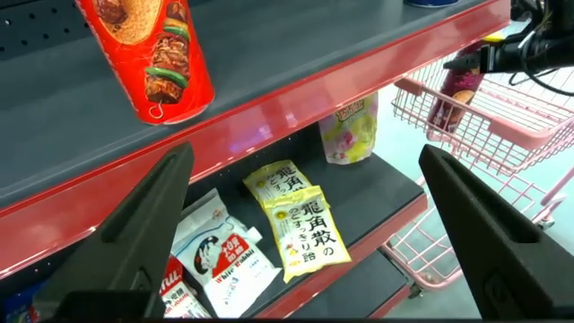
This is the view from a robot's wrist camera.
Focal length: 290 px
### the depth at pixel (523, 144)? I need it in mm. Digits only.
498

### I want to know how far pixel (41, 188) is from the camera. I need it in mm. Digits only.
198

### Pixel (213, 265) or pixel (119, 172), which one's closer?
pixel (119, 172)

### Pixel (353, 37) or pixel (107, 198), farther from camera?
pixel (353, 37)

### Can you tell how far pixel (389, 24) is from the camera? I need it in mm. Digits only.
325

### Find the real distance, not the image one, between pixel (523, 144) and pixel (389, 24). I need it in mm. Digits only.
354

